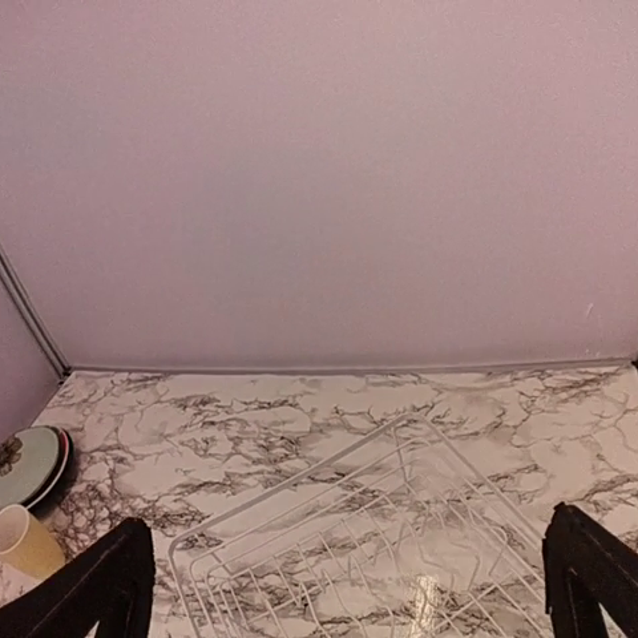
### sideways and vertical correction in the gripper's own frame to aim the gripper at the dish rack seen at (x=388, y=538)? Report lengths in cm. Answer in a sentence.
Aligning the claw with the dish rack seen at (x=388, y=538) in the tool frame takes 5.5 cm right and 35.6 cm down.

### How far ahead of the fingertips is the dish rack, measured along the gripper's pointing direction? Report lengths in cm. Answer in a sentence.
The approach depth from the fingertips to the dish rack is about 26.1 cm.

